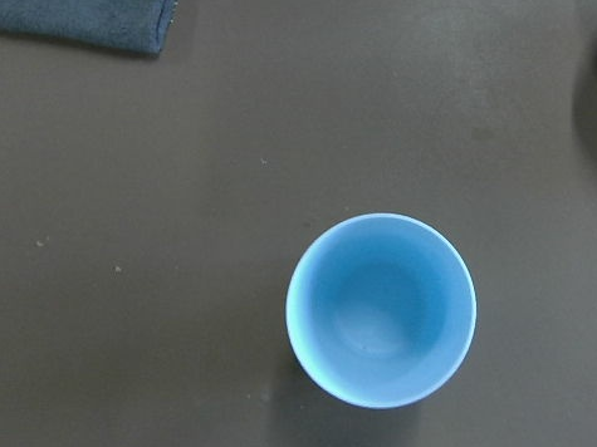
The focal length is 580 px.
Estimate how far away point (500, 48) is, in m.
0.348
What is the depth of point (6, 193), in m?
0.326
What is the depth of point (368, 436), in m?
0.303
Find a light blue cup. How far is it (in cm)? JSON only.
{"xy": [382, 298], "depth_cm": 31.7}
